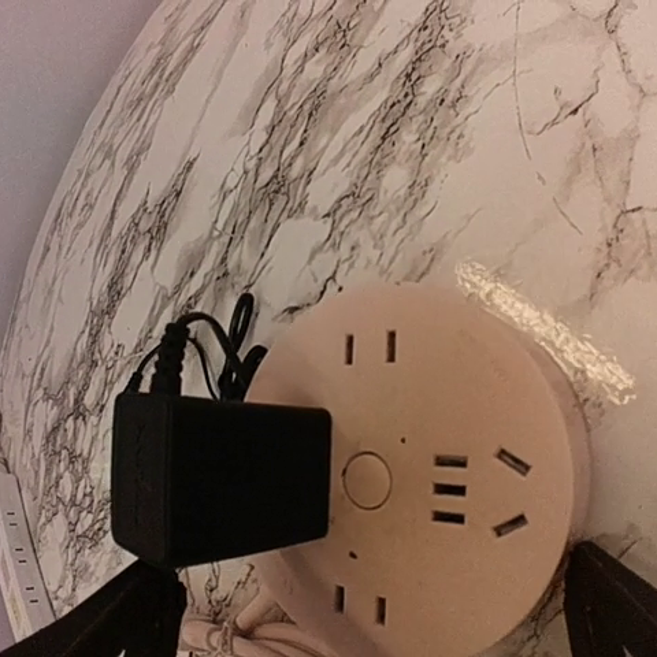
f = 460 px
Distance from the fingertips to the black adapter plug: 40 mm.
